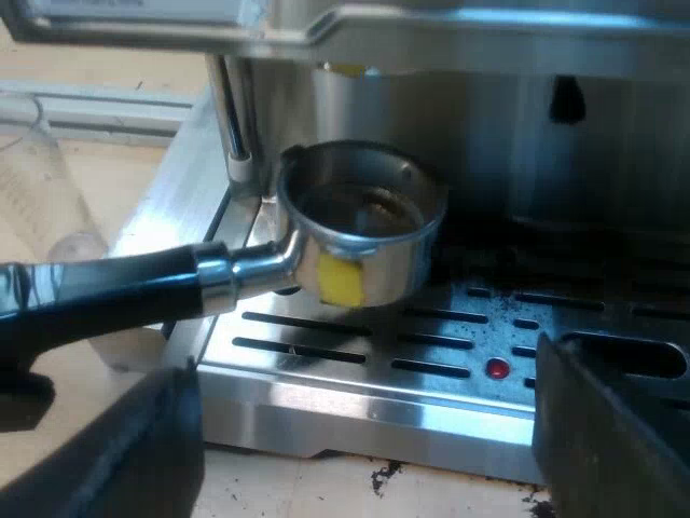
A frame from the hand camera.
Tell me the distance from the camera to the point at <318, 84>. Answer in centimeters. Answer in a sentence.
The depth is 32.5 centimeters.
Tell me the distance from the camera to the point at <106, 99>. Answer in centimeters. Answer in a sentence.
The depth is 50.9 centimeters.
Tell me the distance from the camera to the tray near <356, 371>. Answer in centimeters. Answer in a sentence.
The depth is 31.0 centimeters.
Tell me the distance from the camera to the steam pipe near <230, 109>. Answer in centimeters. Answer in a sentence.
The depth is 33.6 centimeters.
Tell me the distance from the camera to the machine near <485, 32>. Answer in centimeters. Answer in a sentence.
The depth is 16.6 centimeters.
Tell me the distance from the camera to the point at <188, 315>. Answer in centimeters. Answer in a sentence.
The depth is 23.5 centimeters.
